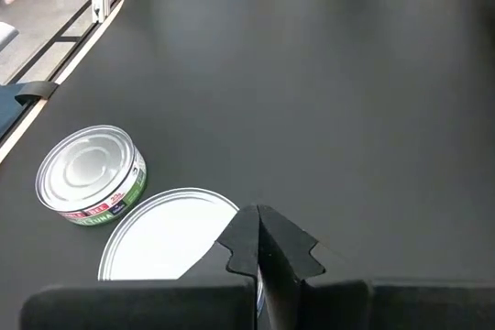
Prompt: How much is the width of the silver-topped tin near x=92, y=172? Roughly is fine. Reply in plain English.
Response: The real-world width of the silver-topped tin near x=92, y=172 is close to 8 centimeters.

